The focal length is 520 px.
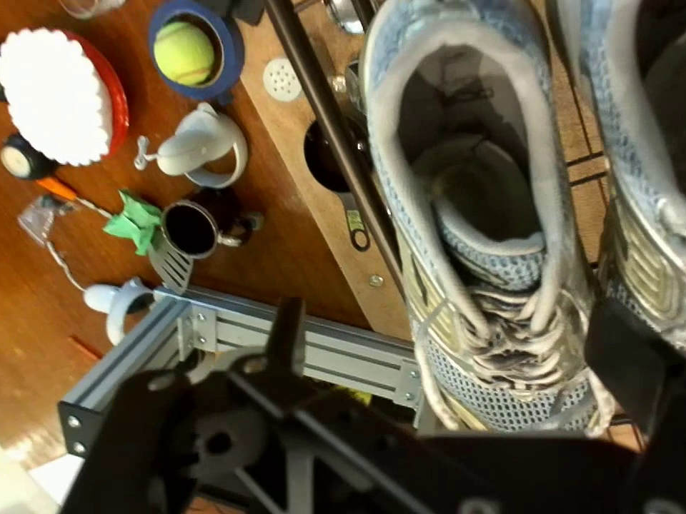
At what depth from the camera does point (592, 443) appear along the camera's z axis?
9.2 cm

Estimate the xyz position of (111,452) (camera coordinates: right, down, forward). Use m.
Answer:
(-0.039, 0.033, 0.089)

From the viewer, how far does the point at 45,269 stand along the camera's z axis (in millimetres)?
835

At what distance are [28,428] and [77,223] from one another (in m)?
0.553

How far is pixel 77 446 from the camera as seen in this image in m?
0.577

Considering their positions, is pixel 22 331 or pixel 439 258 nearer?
pixel 439 258

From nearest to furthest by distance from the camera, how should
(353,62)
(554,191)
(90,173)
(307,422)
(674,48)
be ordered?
(307,422) → (554,191) → (674,48) → (353,62) → (90,173)

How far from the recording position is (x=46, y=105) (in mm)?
608

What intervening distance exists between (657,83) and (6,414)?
4.051 ft

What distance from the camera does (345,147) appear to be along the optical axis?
0.291 metres

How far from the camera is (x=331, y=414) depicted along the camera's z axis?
0.092 metres

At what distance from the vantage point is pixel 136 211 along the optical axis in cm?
70.7

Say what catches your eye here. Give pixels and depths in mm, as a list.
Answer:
- tennis ball [184,53]: 564 mm

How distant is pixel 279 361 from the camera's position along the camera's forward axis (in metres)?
0.122

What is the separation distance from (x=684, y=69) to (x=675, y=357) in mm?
119

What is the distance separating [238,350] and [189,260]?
15.2 centimetres

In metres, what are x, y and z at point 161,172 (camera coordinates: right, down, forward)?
(-0.239, -0.111, 0.691)

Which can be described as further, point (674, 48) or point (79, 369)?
point (79, 369)
